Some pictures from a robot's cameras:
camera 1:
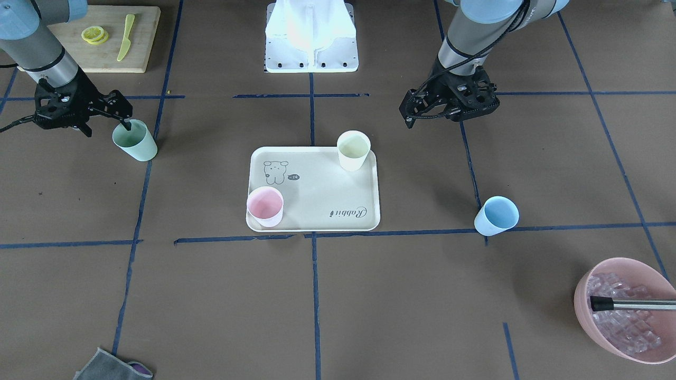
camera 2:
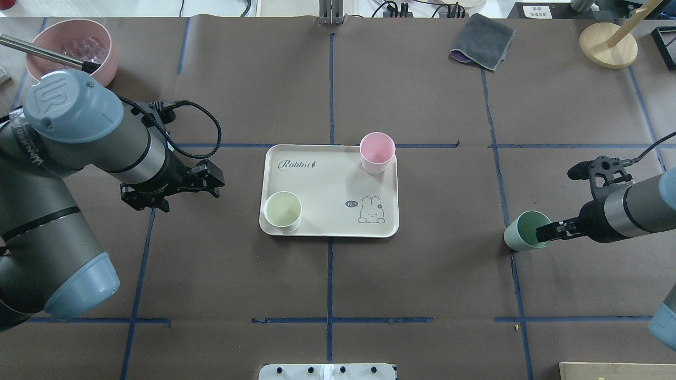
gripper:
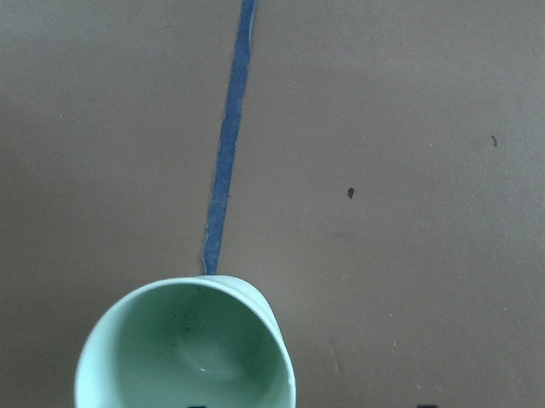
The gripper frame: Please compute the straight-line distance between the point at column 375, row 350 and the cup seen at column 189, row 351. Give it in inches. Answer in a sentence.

I get 4.0in.

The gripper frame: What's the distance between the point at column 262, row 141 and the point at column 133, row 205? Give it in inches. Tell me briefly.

Straight line: 3.2in.

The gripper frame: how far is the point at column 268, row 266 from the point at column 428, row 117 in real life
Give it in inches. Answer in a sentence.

They're about 4.8in apart.

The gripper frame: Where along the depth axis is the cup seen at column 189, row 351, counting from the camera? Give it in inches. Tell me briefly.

8.5in, roughly.

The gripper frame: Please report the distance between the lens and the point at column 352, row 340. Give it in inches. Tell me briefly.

8.6in from the camera.

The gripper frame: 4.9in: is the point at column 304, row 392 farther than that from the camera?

yes

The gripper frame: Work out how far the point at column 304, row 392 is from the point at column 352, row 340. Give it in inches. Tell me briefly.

About 1.5in, straight-line.

